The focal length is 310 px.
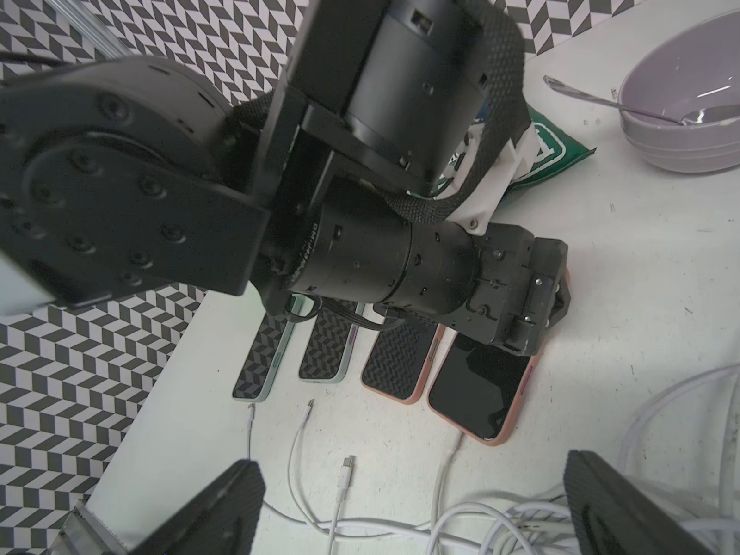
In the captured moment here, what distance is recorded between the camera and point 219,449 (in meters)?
0.382

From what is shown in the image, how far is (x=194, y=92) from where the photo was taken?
109 millimetres

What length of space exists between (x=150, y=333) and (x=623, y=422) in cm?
76.4

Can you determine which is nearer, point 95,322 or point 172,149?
point 172,149

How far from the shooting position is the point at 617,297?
8.47 inches

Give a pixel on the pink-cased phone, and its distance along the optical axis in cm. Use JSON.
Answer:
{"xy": [477, 384], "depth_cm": 23.3}

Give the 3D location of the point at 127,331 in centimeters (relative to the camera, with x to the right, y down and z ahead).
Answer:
(-47.2, 10.0, 62.3)

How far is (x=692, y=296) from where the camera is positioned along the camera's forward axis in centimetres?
19.2

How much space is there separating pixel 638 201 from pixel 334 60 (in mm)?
268

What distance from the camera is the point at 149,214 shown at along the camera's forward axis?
0.309 feet

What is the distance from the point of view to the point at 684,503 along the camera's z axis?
0.150 metres

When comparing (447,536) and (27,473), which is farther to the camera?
(27,473)

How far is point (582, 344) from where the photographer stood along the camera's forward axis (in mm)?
213

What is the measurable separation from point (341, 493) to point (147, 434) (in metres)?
0.420

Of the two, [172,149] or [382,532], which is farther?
[382,532]

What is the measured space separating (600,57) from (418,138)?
407mm

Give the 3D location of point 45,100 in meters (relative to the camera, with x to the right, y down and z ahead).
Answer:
(-0.078, -0.040, 0.079)

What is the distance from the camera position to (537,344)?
18.0 centimetres
